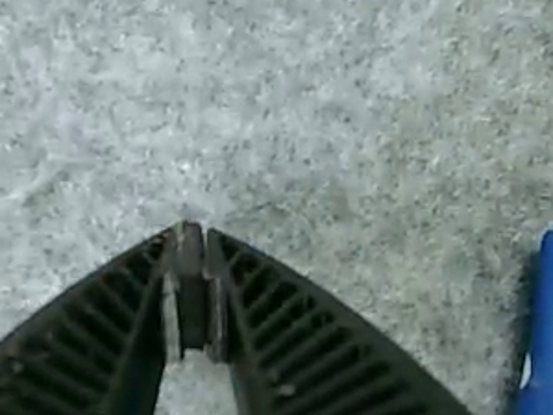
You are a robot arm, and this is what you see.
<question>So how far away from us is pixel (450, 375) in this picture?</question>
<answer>That's 15.6 centimeters.</answer>
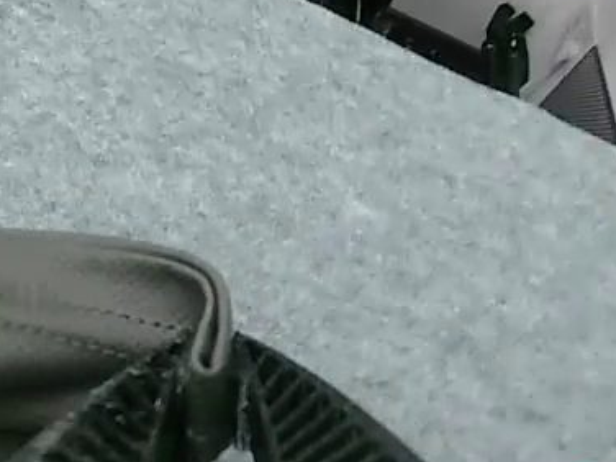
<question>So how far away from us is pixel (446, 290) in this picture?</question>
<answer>That's 26.0 centimeters.</answer>
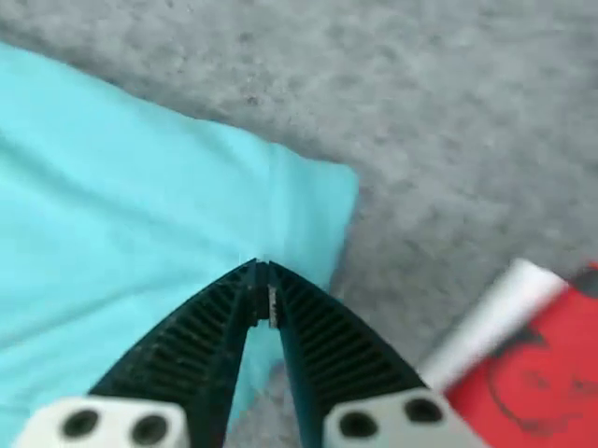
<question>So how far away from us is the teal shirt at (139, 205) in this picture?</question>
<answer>That's 12.1 centimeters.</answer>
